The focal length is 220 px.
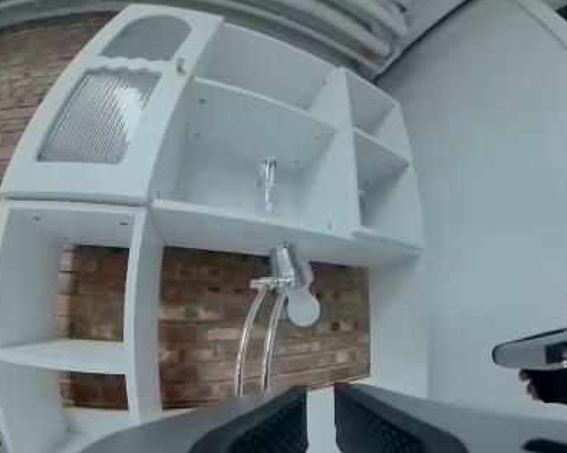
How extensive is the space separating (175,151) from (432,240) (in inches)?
40.70

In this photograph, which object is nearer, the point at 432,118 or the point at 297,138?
the point at 297,138

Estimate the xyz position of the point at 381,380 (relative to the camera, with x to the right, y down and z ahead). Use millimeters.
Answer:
(332, 526, 574)

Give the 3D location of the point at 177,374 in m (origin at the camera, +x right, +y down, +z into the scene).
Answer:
(-0.307, 0.389, 0.483)

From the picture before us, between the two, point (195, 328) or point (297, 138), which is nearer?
point (195, 328)

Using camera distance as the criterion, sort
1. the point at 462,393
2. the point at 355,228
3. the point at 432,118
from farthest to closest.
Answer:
the point at 432,118 > the point at 462,393 > the point at 355,228

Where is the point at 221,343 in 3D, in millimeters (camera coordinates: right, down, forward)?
(-187, 328, 559)

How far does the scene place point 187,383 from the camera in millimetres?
482

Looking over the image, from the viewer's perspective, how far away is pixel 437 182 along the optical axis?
899 millimetres

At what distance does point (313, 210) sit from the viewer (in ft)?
2.058

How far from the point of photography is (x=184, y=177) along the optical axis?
61.7 cm

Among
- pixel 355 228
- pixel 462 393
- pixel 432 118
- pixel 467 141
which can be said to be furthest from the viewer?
pixel 432 118

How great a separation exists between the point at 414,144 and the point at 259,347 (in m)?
1.242

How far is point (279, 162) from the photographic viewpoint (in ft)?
2.391

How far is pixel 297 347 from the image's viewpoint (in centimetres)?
63.2

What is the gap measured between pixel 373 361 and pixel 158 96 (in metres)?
0.961

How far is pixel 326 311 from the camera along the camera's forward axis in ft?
2.342

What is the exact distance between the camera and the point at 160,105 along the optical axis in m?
0.380

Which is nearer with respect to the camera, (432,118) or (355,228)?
(355,228)

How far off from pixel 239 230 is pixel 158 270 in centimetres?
22.1

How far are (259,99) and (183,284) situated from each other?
0.517 m

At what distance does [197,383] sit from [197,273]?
316 millimetres

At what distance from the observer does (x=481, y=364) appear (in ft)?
1.669
